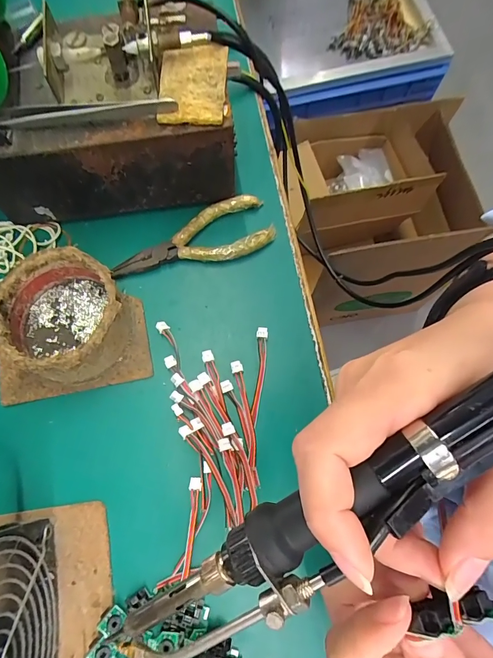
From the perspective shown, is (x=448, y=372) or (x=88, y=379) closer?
(x=448, y=372)

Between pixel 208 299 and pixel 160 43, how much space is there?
0.519ft

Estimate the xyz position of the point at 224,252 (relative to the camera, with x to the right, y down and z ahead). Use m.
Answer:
(-0.018, -0.056, 0.283)

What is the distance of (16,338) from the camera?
0.814ft

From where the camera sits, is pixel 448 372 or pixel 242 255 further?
pixel 242 255

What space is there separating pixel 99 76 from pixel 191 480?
0.273 meters

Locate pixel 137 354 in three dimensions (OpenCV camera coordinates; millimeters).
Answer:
(-80, 20, 258)

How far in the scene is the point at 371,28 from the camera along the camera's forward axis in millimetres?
941

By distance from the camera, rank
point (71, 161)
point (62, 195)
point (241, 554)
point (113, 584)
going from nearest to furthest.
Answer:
point (241, 554) < point (113, 584) < point (71, 161) < point (62, 195)

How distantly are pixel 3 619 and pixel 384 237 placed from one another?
1.013 metres

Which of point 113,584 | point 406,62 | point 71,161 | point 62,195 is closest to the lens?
point 113,584

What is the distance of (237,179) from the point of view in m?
0.315

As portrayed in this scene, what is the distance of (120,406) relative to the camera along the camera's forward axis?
247mm

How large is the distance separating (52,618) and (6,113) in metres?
0.316

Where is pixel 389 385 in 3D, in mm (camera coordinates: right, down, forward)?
(44, 18, 112)

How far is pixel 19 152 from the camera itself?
0.236m

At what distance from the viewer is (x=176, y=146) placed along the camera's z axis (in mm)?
249

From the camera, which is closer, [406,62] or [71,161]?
[71,161]

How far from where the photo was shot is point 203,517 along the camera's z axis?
0.713 ft

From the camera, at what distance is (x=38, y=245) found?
288 mm

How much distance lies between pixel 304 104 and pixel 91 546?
3.130 feet

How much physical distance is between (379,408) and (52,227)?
29.2 cm

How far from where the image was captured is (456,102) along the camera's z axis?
0.884 meters
